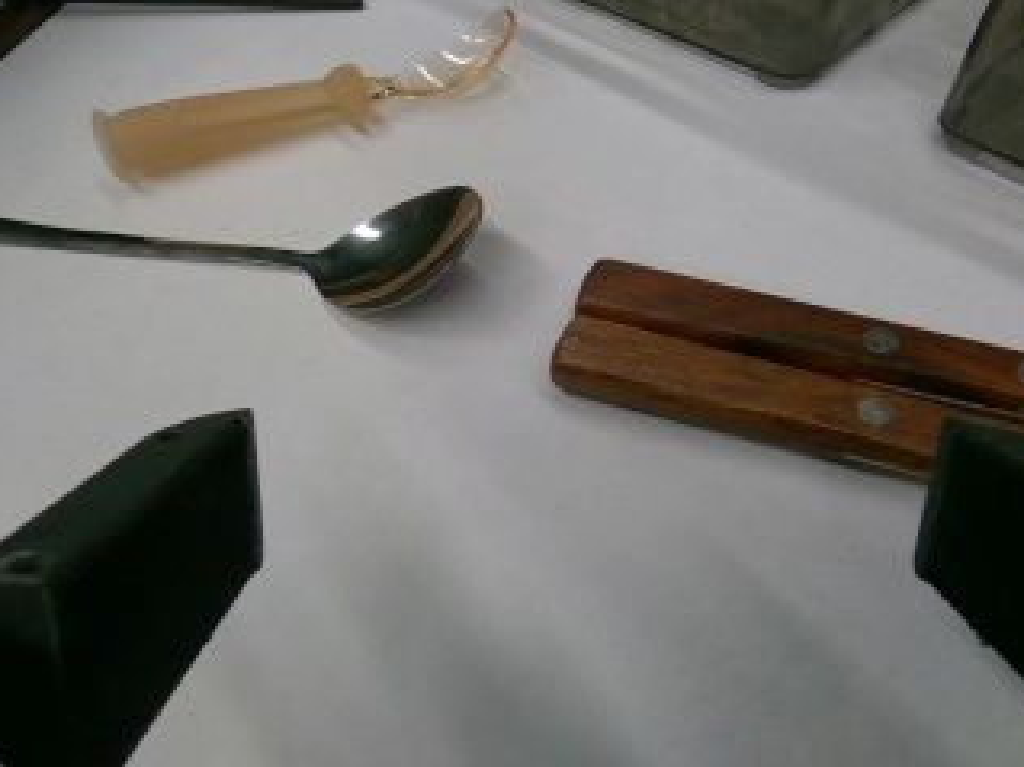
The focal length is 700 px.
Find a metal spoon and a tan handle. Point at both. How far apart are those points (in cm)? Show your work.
Metal spoon: at (377, 267), depth ≈ 16.0 cm
Tan handle: at (165, 136), depth ≈ 20.2 cm
Offset in the image plane ≈ 8.4 cm
Depth offset = 20.2 - 16.0 = 4.2 cm
Distance = sqrt(offset in the image plane^2 + depth offset^2) = sqrt(8.4^2 + 4.2^2) = 9.4 cm
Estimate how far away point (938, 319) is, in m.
0.147
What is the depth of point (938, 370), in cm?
12.9
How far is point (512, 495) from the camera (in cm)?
13.5
